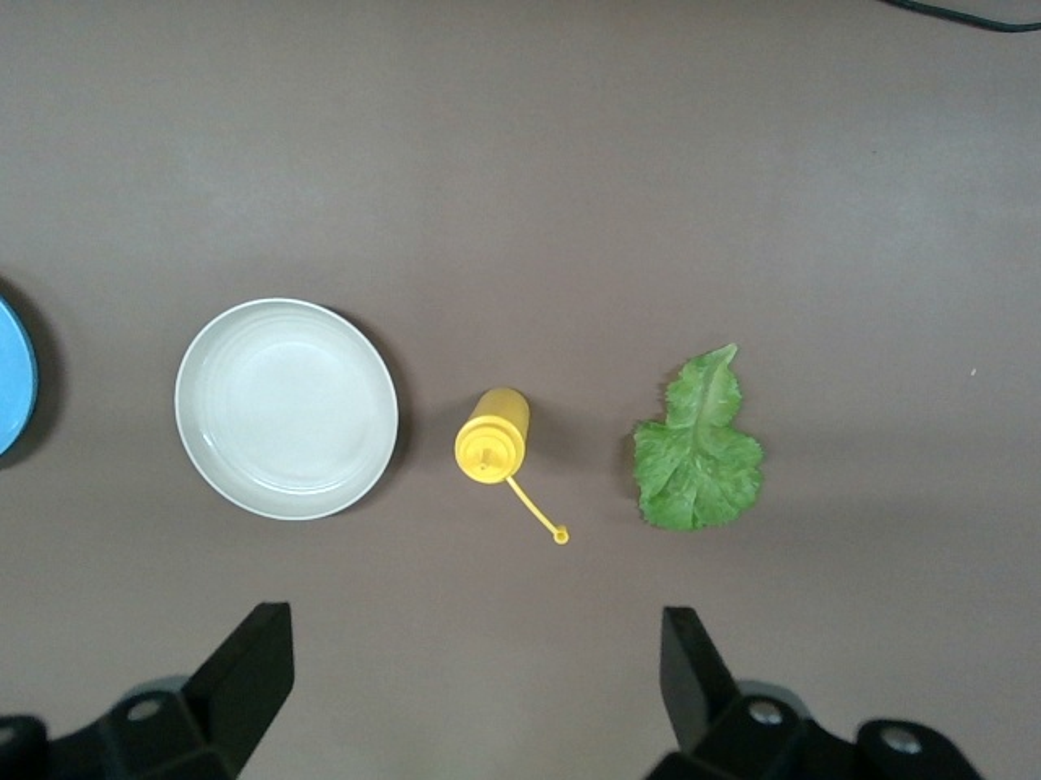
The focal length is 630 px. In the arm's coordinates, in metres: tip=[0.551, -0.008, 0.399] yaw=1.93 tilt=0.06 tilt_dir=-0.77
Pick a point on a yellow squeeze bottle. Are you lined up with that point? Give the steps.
Yellow squeeze bottle: at (493, 437)
Spot straight below the gripper: (531, 396)
Offset right in the picture ≈ -0.020 m
Offset up in the picture ≈ -0.006 m
Picture right, in the arm's axes = (cos(yaw), sin(yaw)) = (cos(1.93), sin(1.93)) = (-0.352, 0.936)
Picture up, in the arm's axes = (-sin(yaw), cos(yaw)) = (-0.936, -0.352)
Move = offset right × picture right + offset up × picture up = -0.020 × (-0.352, 0.936) + (-0.006) × (-0.936, -0.352) = (0.013, -0.017) m
Goal = tip + move = (0.551, -0.008) + (0.013, -0.017) = (0.564, -0.025) m
Length of the move = √(0.013² + (-0.017)²) = 0.021 m
Lined up (within 0.02 m)? 0.021 ≥ 0.02, so no
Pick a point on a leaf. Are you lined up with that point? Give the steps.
Leaf: at (700, 478)
Spot straight below the gripper: (531, 396)
Offset right in the picture ≈ 0.147 m
Offset up in the picture ≈ -0.072 m
Picture right, in the arm's axes = (cos(yaw), sin(yaw)) = (cos(1.93), sin(1.93)) = (-0.352, 0.936)
Picture up, in the arm's axes = (-sin(yaw), cos(yaw)) = (-0.936, -0.352)
Move = offset right × picture right + offset up × picture up = 0.147 × (-0.352, 0.936) + (-0.072) × (-0.936, -0.352) = (0.016, 0.163) m
Goal = tip + move = (0.551, -0.008) + (0.016, 0.163) = (0.567, 0.155) m
Length of the move = √(0.016² + 0.163²) = 0.164 m
Lined up (within 0.02 m)? 0.164 ≥ 0.02, so no
